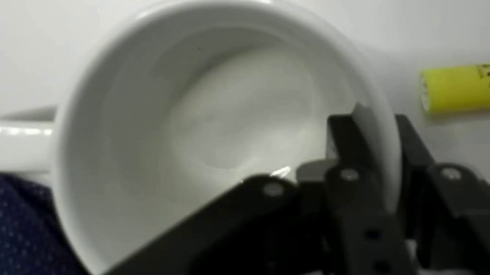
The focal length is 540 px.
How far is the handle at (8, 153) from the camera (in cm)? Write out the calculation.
Actual span ≈ 1.5 cm
Endpoints: (8, 172), (10, 121)
Apparent span = √((10 − 8)² + (172 − 121)²) = 51 px
Depth = focal length × actual span / apparent span = 540 × 1.5 / 51 = 15.9 cm
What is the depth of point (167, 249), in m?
0.099
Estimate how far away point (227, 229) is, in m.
0.105
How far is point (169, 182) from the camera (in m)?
0.203
